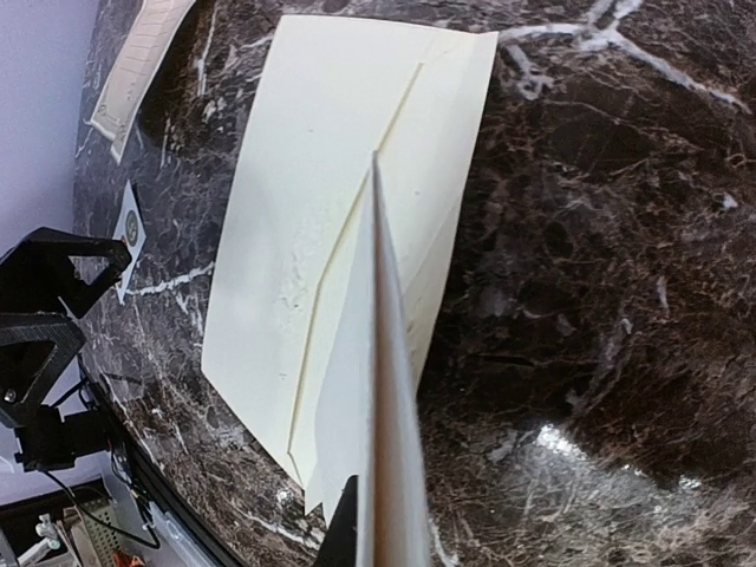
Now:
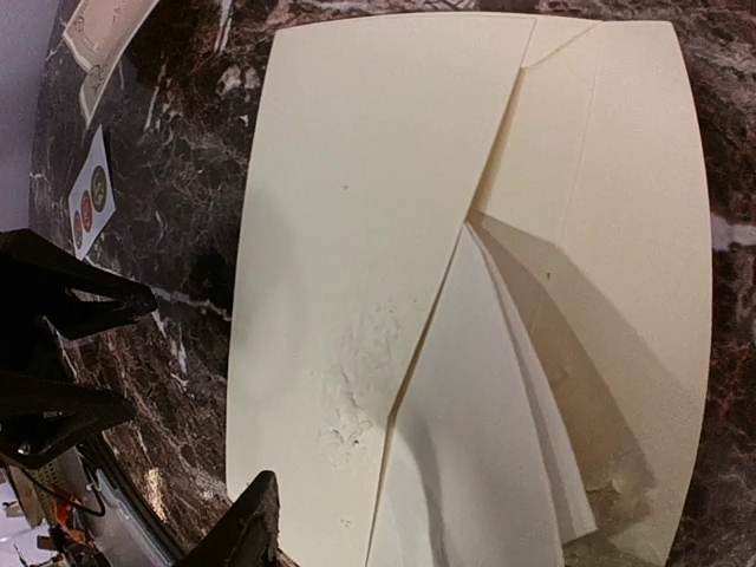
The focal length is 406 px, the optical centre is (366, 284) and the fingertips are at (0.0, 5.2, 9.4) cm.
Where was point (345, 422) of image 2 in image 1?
[291, 290]
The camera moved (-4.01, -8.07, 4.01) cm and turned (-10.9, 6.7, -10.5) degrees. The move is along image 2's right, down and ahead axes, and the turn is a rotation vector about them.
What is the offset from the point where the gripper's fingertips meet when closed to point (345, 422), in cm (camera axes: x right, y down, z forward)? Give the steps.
In image 1: (291, 290)
Lens distortion: small
Corrected for the turn = (291, 290) rotated by (10.9, -6.7, 10.5) degrees = (246, 192)
Disparity in y = 192 - 422 = -230 px
Pixels from centre = 192 - 284 = -92 px
Depth = (focal length * move down - pixels from centre * move ahead) / disparity = (406 * (-8.07) - (-92) * 4.01) / (-230) = (-3276.42 - (-368.92)) / (-230) = -2907.5 / (-230) = 12.6 cm
Right of the camera: about -0.7 cm
Down from the camera: about 4.5 cm
From the fingertips = (right, down, depth) - fingertips = (-0.7, 4.5, 12.6) - (0.0, 5.2, 9.4) = (-0.7, -0.7, 3.2) cm
Between the fingers? no
